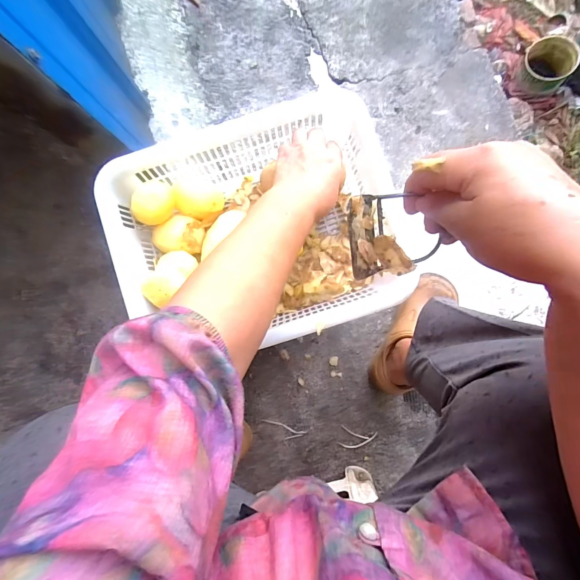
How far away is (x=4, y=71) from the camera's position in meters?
0.315

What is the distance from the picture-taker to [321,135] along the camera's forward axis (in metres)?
0.410

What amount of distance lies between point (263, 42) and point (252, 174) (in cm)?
47.2

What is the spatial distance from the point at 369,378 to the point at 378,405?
0.204 ft

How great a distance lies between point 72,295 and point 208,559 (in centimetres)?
70.0

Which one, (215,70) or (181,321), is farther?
(215,70)

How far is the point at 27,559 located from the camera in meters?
0.131

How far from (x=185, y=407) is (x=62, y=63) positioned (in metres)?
0.429

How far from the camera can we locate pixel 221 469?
193mm

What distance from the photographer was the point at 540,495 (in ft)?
0.778

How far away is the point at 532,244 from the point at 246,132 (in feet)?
1.175

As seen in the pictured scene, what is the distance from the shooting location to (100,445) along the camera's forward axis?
0.166 m

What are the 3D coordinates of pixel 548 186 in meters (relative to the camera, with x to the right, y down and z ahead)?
(0.128, -0.051, 0.160)

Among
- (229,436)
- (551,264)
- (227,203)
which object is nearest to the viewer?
(551,264)

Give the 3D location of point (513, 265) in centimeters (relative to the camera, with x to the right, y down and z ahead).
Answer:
(12.0, -1.3, 17.5)

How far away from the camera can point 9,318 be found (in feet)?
2.295

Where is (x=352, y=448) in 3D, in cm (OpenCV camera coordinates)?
(12.9, 33.1, 67.9)

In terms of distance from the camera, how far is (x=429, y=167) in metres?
0.203

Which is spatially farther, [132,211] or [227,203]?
[227,203]

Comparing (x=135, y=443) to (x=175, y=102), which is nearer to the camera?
(x=135, y=443)

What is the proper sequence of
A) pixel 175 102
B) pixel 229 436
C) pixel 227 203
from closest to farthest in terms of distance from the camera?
pixel 229 436 → pixel 227 203 → pixel 175 102

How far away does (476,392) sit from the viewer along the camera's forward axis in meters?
0.298

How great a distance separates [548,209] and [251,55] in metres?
0.799
